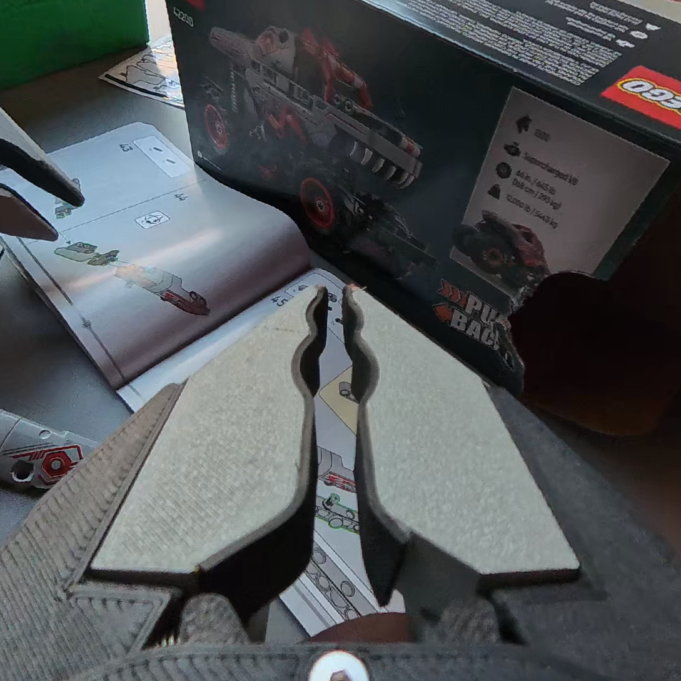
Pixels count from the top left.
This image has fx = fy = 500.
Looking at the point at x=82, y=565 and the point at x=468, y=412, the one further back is the point at x=468, y=412.
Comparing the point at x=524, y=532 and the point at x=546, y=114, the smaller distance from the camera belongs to the point at x=524, y=532.
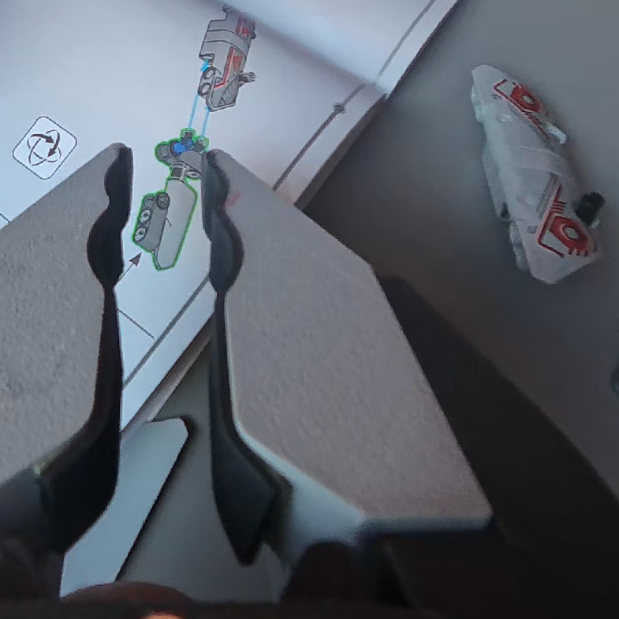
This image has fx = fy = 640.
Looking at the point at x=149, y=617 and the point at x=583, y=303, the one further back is the point at x=583, y=303.
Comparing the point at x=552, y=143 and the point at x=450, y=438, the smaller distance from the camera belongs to the point at x=450, y=438.
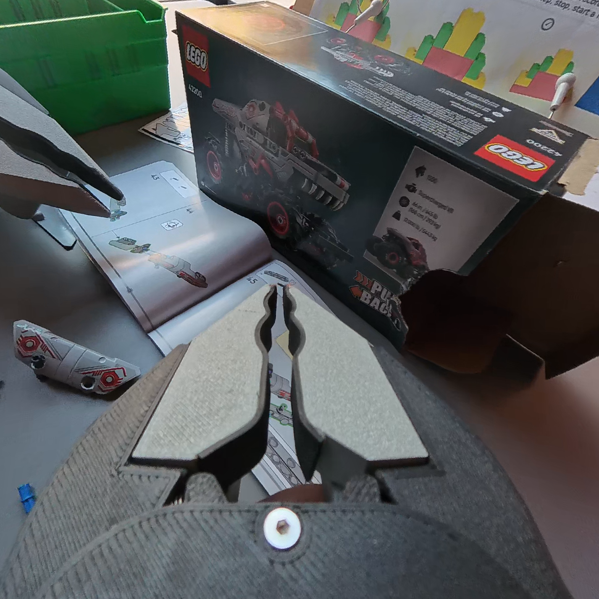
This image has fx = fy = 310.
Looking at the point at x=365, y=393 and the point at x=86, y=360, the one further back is the point at x=86, y=360.
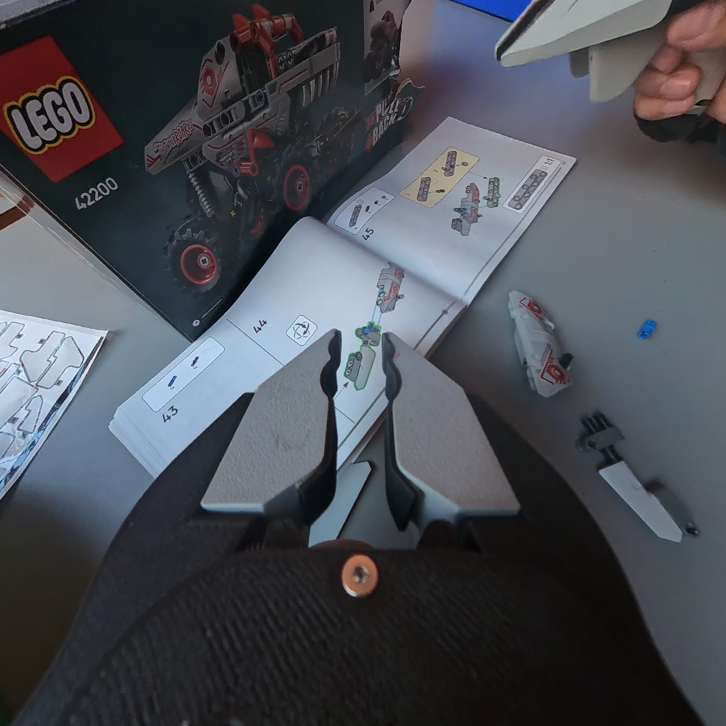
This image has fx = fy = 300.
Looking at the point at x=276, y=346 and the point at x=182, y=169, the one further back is the point at x=276, y=346.
